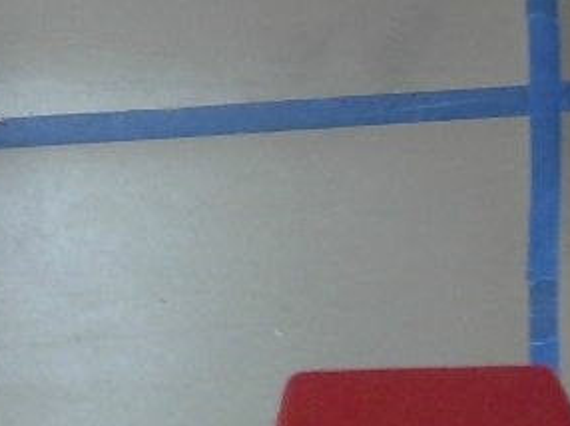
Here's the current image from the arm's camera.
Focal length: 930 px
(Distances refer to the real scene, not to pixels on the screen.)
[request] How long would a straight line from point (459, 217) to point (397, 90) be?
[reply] around 0.047 m
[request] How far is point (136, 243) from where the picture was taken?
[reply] around 0.314 m
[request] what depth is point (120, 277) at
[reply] around 0.318 m
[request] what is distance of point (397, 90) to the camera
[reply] around 0.292 m
